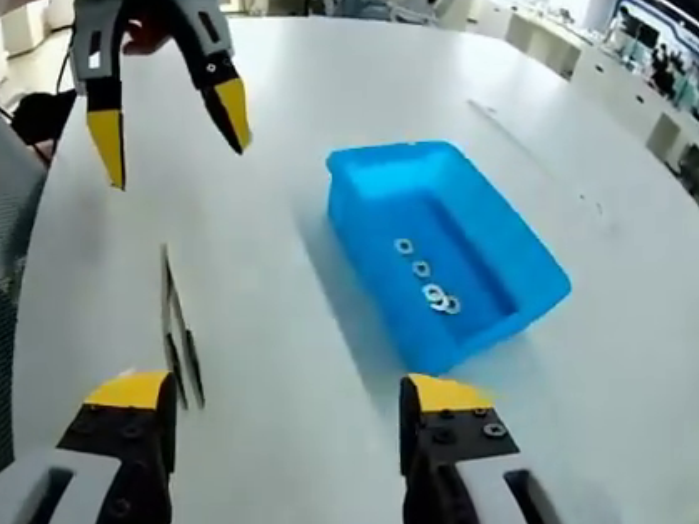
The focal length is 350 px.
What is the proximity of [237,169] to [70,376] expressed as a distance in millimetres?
220

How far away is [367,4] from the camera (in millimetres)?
1833

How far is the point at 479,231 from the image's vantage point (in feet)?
0.905

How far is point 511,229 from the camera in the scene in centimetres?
24.7

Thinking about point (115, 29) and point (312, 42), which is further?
point (312, 42)

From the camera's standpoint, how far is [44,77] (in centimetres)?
169.9

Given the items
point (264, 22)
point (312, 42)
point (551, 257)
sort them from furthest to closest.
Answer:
point (264, 22) > point (312, 42) > point (551, 257)

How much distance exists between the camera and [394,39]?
65.5 centimetres

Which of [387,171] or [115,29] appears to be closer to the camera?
[115,29]

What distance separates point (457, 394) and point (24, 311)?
26.2 cm

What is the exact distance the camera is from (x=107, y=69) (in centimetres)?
14.6

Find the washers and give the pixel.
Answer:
(421,271)

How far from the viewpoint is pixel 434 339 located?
0.579 ft

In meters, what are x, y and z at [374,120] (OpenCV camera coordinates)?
(0.033, -0.163, 0.391)

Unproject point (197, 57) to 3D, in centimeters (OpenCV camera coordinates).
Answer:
(-9.3, -12.9, 18.1)

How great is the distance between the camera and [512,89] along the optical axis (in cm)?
59.4

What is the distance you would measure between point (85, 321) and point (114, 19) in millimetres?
194

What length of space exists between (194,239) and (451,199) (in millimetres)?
214
